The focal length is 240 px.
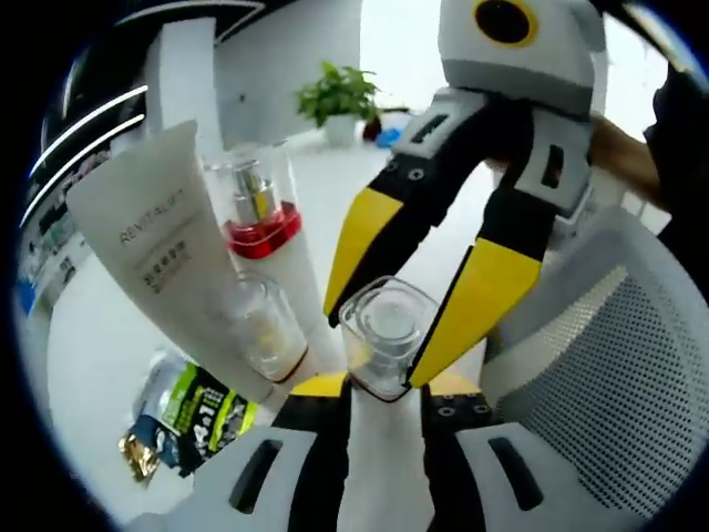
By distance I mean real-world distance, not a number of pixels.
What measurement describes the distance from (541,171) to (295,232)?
0.112m

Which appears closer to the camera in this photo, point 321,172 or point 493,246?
point 493,246

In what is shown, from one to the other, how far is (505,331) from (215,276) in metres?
0.223

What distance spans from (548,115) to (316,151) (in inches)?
33.85

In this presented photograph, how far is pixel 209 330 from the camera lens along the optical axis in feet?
0.263

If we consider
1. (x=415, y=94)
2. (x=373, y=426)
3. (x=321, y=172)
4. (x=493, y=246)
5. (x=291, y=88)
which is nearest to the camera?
(x=493, y=246)

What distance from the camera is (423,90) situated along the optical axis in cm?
154.8

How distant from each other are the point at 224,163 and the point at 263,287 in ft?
0.185

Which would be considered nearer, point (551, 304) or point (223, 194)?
point (223, 194)

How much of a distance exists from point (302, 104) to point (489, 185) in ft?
2.494

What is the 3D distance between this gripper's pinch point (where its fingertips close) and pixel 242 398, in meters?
0.123

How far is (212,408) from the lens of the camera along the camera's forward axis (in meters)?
0.136

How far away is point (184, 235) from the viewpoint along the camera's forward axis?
0.213 ft

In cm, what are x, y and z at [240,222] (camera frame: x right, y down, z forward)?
(-6.2, -2.3, 9.3)

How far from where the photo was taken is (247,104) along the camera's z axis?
6.447 feet

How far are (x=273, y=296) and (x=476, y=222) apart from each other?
1.154 feet

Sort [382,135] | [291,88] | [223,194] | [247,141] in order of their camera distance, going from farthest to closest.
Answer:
[247,141] > [291,88] > [382,135] > [223,194]

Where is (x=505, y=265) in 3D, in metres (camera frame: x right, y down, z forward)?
(0.034, -0.002, 0.055)

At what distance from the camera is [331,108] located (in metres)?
0.684

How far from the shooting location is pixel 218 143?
1942 millimetres

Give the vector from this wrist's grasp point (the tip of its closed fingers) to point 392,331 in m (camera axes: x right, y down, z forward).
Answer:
(0.008, -0.032, -0.053)

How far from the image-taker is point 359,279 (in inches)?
3.05

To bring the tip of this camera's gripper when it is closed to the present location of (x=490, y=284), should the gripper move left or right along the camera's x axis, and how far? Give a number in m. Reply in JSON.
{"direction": "right", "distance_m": 0.032}

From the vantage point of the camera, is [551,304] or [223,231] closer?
[223,231]

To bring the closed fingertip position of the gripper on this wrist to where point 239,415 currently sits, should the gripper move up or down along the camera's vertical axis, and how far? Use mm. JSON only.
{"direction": "down", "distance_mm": 63}

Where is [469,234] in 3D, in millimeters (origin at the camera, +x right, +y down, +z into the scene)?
(136, -56, 326)

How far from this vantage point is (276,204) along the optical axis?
103 millimetres
